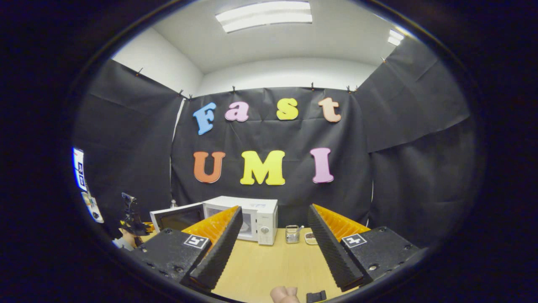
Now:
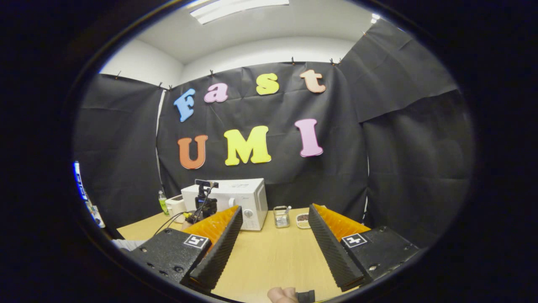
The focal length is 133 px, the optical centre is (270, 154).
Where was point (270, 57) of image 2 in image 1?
[291, 79]
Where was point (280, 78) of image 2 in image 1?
[300, 104]
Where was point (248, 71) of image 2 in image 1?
[270, 93]
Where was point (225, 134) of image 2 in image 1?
[243, 154]
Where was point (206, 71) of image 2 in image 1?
[227, 86]
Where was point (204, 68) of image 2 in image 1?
[224, 82]
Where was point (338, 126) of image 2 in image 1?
[349, 154]
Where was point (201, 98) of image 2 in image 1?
[221, 114]
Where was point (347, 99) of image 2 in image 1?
[360, 129]
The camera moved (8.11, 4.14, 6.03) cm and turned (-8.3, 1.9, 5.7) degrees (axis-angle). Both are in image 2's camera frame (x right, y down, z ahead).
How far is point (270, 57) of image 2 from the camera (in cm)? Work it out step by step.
Match in image 1: (291, 79)
Lens distortion: too large to triangulate
Depth ≈ 99.4 cm
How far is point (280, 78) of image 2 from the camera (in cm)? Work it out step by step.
Match in image 1: (300, 104)
Lens distortion: too large to triangulate
Depth ≈ 84.7 cm
